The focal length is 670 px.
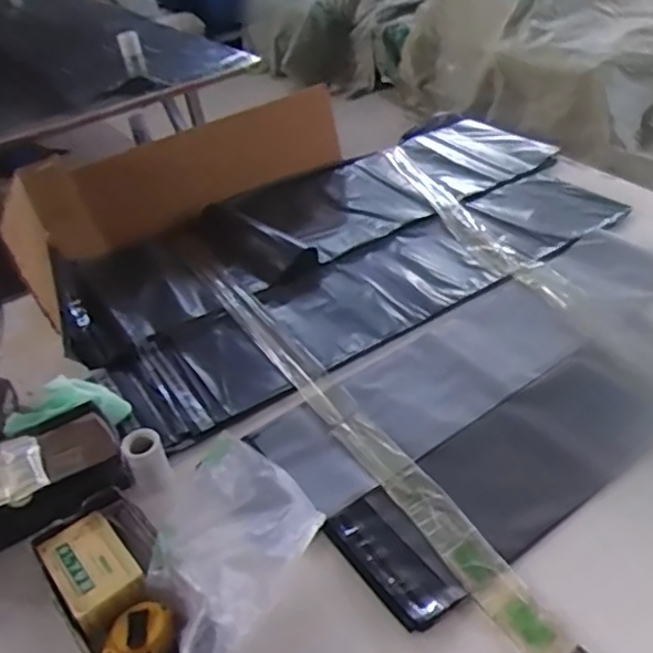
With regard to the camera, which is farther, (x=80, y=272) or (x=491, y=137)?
(x=491, y=137)

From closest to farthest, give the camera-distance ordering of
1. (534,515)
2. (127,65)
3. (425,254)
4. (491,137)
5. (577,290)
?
(534,515), (577,290), (425,254), (491,137), (127,65)

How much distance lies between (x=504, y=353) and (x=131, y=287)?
0.62 metres

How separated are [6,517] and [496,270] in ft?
2.42

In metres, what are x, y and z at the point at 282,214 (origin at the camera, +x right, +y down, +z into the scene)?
(-0.086, -0.220, 1.321)

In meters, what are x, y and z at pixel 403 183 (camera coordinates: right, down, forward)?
(0.143, -0.267, 1.258)

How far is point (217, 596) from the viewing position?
58.8cm

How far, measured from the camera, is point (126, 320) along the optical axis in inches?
39.43

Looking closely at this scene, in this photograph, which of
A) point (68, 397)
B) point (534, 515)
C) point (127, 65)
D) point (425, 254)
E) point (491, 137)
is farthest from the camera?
point (127, 65)

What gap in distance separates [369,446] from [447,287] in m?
0.34

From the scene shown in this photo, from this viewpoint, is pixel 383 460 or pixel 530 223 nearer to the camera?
pixel 383 460

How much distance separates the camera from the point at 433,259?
1.08 meters

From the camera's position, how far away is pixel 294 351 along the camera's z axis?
933 mm

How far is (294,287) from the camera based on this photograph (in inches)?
41.42

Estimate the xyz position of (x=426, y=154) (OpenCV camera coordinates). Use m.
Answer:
(0.201, -0.345, 1.354)

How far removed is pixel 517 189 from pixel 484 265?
0.800 ft

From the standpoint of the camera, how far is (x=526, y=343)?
2.915 feet

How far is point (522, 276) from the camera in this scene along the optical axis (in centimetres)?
100.1

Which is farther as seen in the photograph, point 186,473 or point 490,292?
point 490,292

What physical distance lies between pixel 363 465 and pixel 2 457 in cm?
40.5

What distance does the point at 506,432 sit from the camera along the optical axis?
2.571ft

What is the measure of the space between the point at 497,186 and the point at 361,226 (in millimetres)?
277

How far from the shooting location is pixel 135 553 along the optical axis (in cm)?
68.3
